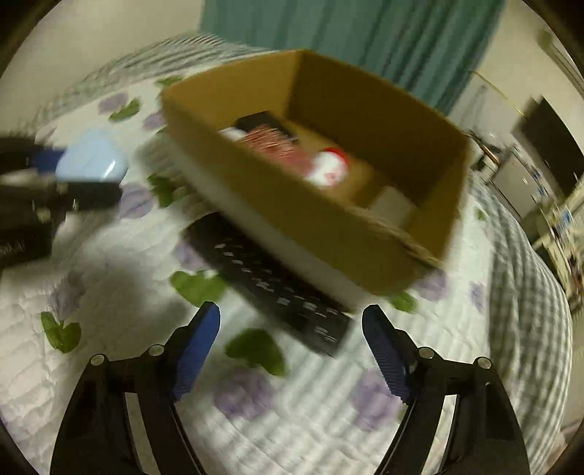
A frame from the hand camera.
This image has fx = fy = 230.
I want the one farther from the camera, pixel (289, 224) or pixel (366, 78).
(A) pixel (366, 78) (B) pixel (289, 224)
A
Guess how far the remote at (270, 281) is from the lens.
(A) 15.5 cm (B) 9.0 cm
A
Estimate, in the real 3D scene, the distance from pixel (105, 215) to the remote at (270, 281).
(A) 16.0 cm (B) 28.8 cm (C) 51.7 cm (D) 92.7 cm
A
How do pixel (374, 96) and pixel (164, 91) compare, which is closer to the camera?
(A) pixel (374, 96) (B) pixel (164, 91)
B
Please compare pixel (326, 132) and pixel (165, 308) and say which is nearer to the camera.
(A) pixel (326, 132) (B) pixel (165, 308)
B
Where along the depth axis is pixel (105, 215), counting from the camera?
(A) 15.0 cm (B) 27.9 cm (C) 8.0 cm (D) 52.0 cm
A
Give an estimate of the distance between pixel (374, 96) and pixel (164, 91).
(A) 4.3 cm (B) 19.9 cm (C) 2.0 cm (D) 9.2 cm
B
